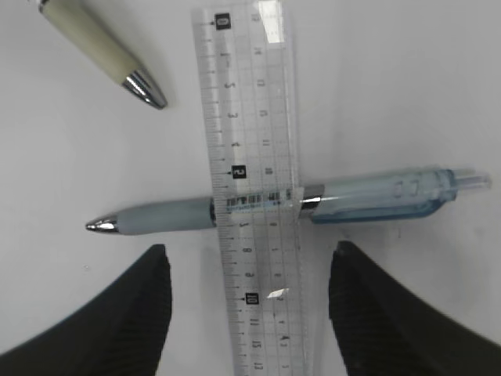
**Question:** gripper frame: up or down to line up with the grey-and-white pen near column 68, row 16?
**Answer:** Up

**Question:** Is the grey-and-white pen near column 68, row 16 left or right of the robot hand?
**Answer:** Left

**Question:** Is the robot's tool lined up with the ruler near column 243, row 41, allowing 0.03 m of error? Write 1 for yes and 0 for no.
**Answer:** 0

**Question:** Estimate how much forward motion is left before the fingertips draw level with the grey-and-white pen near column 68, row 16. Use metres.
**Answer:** 0.053 m

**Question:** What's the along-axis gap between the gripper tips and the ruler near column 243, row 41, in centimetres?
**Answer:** 3.5 cm

